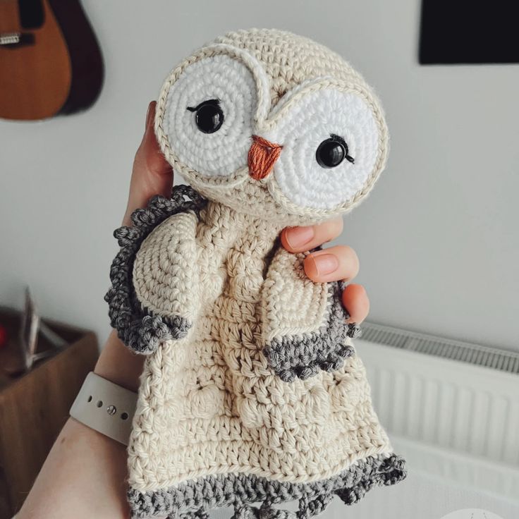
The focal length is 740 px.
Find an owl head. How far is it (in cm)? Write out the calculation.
Location: (271, 126)
Edges: (161, 90), (383, 162)
Apparent size = √((383 − 161)² + (162 − 90)²) = 233 px
Actual size ≈ 11.2 cm
Depth = focal length × actual size / apparent size = 740 × 11.2 / 233 = 35.6 cm
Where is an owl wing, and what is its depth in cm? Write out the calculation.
Location: (155, 271)
Edges: (138, 352), (175, 187)
Apparent size = √((175 − 138)² + (352 − 187)²) = 169 px
Actual size ≈ 8.6 cm
Depth = focal length × actual size / apparent size = 740 × 8.6 / 169 = 37.7 cm
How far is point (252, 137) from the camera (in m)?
0.349
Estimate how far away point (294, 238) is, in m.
0.394
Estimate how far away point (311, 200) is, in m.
0.359
